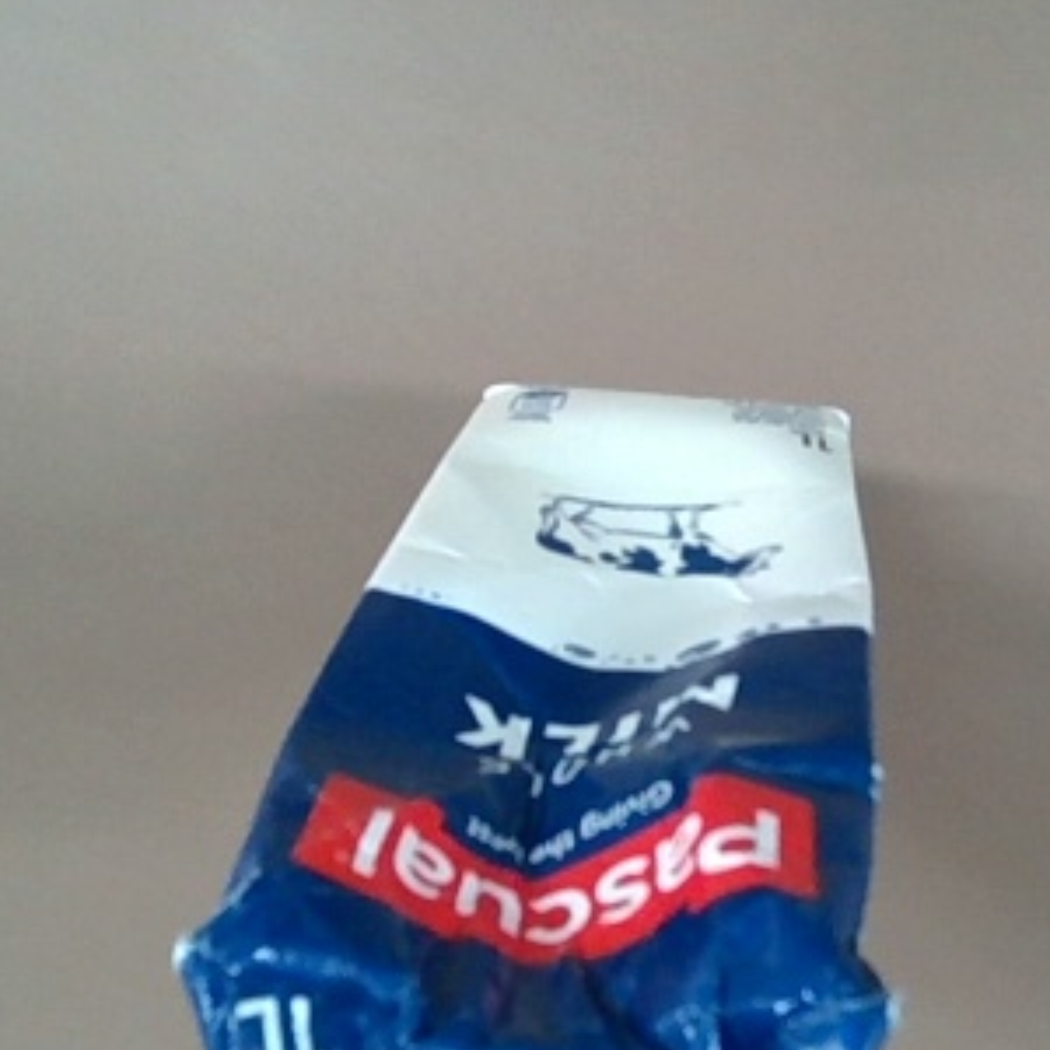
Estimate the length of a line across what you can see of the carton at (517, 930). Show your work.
True span ≈ 5.4 cm
Edges: (201, 930), (862, 930)
Span in the image = 862 − 201 = 661 px
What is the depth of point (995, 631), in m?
0.398
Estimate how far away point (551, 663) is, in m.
0.154
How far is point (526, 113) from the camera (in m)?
0.368
